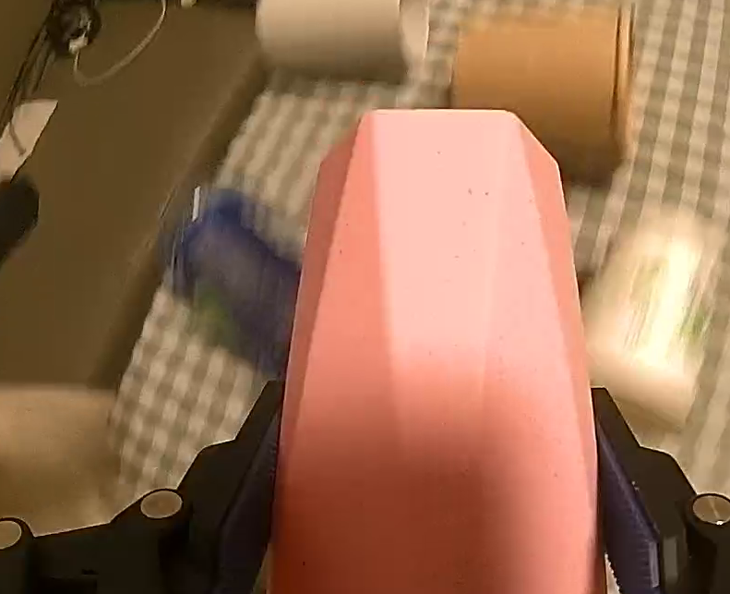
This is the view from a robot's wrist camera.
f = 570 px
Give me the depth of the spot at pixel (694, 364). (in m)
about 0.204 m
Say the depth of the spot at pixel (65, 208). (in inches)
about 27.6 in
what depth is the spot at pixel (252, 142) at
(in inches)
about 14.6 in
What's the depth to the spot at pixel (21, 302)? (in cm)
about 66.9 cm
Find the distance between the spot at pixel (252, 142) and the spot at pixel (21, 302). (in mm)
about 504 mm
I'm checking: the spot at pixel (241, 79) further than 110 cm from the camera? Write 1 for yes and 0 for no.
0
